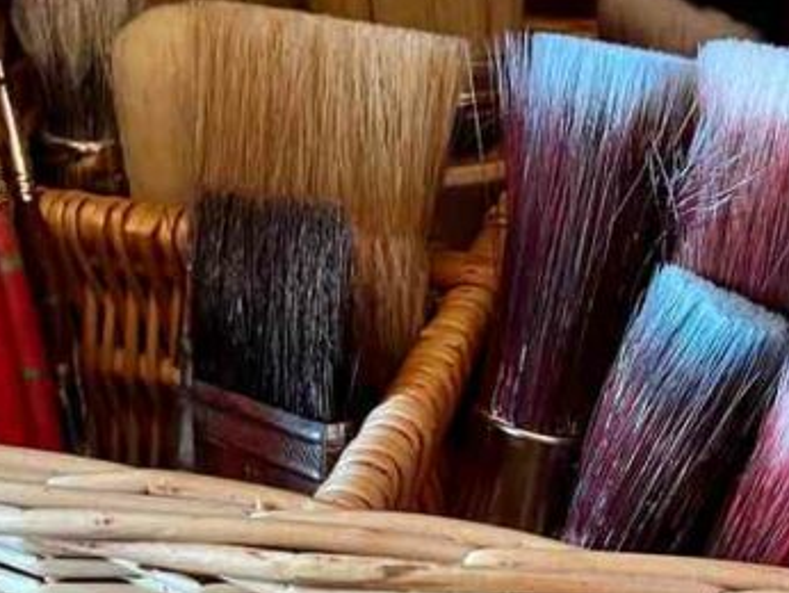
real length of the purple-stained brush bristles at x=580, y=215? I need it in m.
Answer:
0.078
From this photo, how wide is the purple-stained brush bristles at x=580, y=215? I need it in m.
Answer:
0.031
How far away does the purple-stained brush bristles at x=580, y=215 sit from the point where this was shot? I need it in m.
Answer:
0.494
